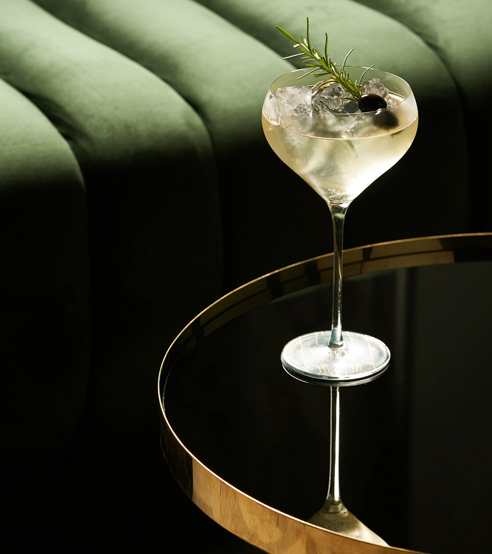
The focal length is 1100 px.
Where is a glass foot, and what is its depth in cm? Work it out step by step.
Position in the image: (334, 360)
Endpoints: (281, 358), (389, 358)
Size in pixels = 389 - 281 = 108 px
Actual size: about 7.6 cm
Depth = focal length * actual size / size in pixels = 1100 * 7.6 / 108 = 77.4 cm
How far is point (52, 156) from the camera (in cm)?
101.6
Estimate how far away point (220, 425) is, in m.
0.728
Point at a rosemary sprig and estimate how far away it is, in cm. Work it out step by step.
Position in the image: (324, 63)
Endpoints: (275, 25), (361, 90)
Size in pixels = sqrt((361 - 275)^2 + (90 - 25)^2) = 108 px
Actual size: about 7.1 cm
Depth = focal length * actual size / size in pixels = 1100 * 7.1 / 108 = 72.3 cm
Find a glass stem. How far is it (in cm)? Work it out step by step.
Position in the image: (337, 274)
Endpoints: (336, 348), (338, 206)
Size in pixels = sqrt((338 - 336)^2 + (348 - 206)^2) = 142 px
Actual size: about 9.8 cm
Depth = focal length * actual size / size in pixels = 1100 * 9.8 / 142 = 75.9 cm
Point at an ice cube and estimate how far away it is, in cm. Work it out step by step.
Position in the image: (333, 99)
Endpoints: (311, 97), (356, 103)
Size in pixels = sqrt((356 - 311)^2 + (103 - 97)^2) = 45 px
Actual size: about 3.0 cm
Depth = focal length * actual size / size in pixels = 1100 * 3.0 / 45 = 73.3 cm
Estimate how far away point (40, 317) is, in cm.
101.5
